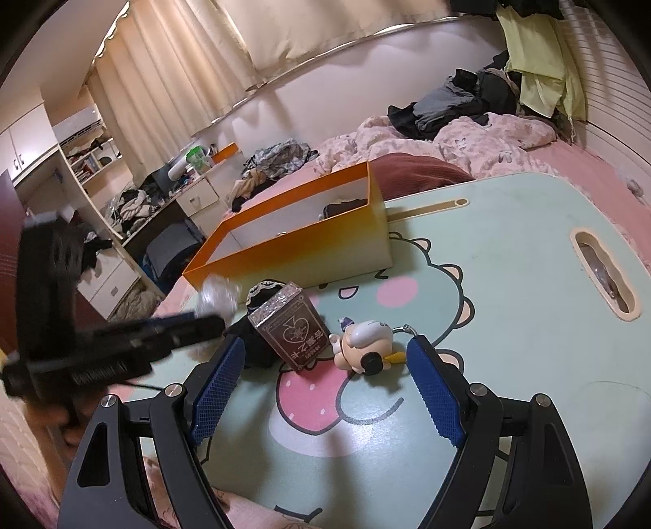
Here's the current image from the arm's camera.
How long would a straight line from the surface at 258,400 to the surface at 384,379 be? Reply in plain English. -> Around 99 mm.
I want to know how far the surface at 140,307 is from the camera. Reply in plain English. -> It's about 1589 mm away.
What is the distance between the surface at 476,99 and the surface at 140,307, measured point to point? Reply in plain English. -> About 2479 mm.
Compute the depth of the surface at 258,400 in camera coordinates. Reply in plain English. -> It's about 173 mm away.
